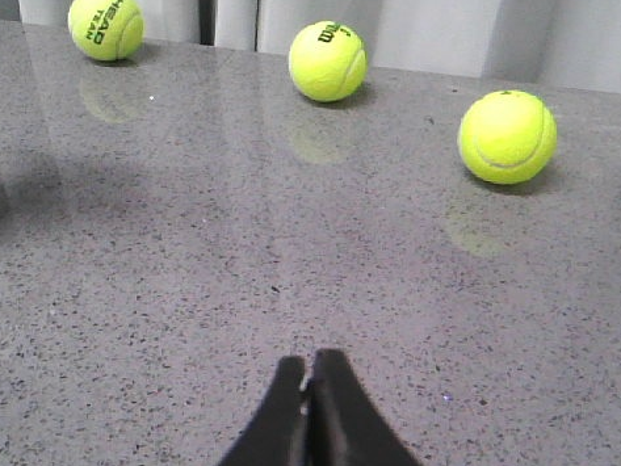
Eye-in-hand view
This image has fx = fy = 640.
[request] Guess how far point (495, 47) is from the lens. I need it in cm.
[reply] 64.0 cm
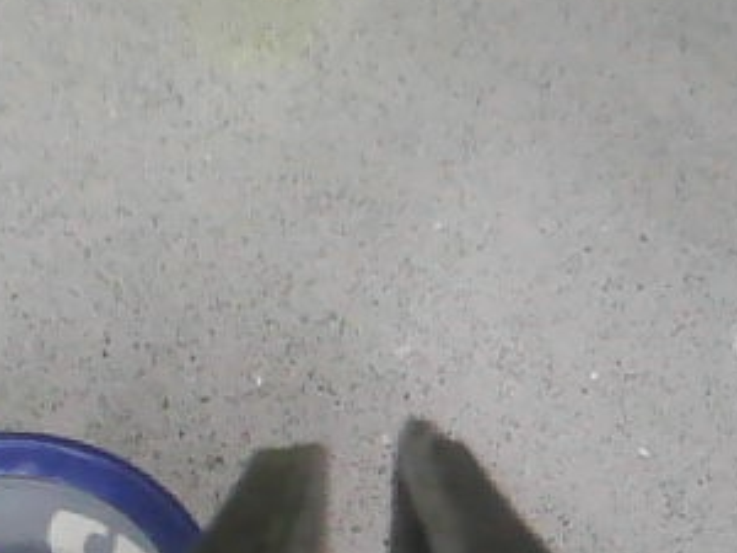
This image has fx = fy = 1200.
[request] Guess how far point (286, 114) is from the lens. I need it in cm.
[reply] 51.5 cm
